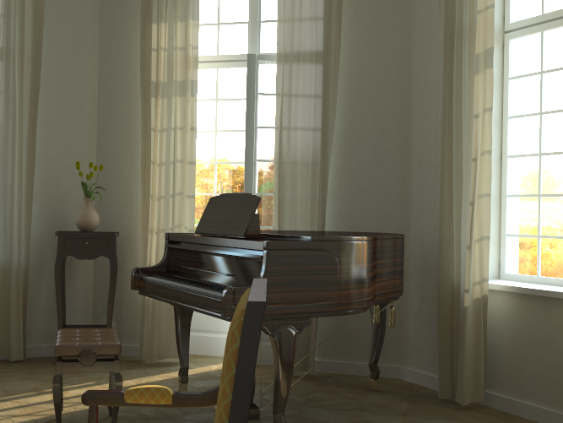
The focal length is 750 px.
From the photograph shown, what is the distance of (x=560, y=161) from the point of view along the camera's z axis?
5195 mm

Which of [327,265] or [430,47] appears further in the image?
[430,47]

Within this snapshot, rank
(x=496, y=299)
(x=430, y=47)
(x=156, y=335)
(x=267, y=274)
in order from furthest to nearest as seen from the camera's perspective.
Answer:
1. (x=156, y=335)
2. (x=430, y=47)
3. (x=496, y=299)
4. (x=267, y=274)

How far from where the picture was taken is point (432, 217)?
19.1 feet

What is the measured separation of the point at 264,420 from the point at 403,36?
3275mm

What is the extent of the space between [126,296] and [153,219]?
31.7 inches

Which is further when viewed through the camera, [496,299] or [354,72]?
[354,72]

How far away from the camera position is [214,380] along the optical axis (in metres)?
5.84

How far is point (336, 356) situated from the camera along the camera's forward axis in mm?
6244

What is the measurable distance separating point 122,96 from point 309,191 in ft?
6.47

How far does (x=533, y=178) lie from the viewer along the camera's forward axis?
5.40 m

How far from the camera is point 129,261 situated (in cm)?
673

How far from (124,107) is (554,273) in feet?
12.8

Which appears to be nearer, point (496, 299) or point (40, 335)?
point (496, 299)

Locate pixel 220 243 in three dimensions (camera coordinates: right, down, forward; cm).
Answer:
(-37, 20, 459)

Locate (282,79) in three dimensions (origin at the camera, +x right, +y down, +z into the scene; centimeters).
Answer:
(1, -108, 614)

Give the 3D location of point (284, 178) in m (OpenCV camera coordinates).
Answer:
(0.03, -0.27, 6.12)

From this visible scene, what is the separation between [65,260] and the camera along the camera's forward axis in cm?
655

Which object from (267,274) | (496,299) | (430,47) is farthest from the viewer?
(430,47)

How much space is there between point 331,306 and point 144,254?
8.85ft

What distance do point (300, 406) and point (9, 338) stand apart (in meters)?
2.68

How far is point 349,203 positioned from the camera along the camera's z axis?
6.23 m

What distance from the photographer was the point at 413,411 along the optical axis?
200 inches
